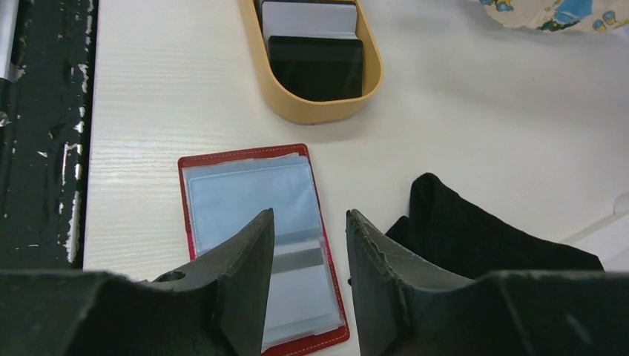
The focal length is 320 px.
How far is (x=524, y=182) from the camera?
0.340m

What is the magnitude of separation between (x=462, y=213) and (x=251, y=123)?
0.200 m

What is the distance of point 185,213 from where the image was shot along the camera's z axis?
0.763 feet

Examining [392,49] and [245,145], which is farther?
[392,49]

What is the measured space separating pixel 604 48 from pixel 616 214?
0.259 metres

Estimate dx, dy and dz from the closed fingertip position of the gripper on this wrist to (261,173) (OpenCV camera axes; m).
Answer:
(-0.038, -0.021, 0.100)

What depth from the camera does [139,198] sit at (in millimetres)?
230

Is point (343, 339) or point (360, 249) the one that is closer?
point (360, 249)

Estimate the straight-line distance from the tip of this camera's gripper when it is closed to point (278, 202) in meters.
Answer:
0.100

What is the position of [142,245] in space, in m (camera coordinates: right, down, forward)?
(-0.119, 0.046, 0.221)

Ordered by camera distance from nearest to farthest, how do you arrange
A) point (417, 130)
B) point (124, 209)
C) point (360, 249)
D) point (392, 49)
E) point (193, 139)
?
1. point (360, 249)
2. point (124, 209)
3. point (193, 139)
4. point (417, 130)
5. point (392, 49)

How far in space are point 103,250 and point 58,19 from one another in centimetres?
18.5

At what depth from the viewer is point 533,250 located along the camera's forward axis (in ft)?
0.913

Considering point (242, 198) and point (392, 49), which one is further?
point (392, 49)

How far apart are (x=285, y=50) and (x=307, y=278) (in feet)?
0.594

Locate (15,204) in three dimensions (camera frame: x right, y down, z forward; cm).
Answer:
(-19.3, 1.6, 20.6)

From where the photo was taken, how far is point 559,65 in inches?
16.41

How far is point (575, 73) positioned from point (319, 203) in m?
0.412

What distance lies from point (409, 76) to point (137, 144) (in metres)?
0.265

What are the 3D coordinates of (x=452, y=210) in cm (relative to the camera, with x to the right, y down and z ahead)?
(12.0, 2.7, 27.5)

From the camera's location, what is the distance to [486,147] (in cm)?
34.0

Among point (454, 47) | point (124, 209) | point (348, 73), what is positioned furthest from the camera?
point (454, 47)

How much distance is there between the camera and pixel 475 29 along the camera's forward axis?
0.390 meters

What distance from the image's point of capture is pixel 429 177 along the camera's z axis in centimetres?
28.4

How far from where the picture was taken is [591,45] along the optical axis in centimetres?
45.1

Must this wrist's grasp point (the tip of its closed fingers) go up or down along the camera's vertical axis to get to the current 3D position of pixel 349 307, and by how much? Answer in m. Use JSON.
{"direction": "down", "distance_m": 0.083}

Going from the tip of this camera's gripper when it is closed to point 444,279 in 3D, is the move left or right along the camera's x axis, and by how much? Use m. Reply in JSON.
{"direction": "right", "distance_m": 0.030}
